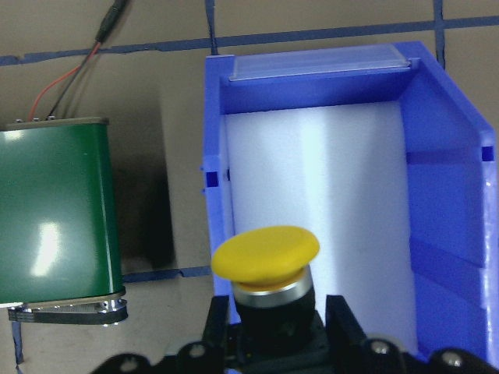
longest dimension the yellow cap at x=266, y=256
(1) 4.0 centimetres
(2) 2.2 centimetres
1
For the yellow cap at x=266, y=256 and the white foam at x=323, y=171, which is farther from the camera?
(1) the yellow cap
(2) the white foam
2
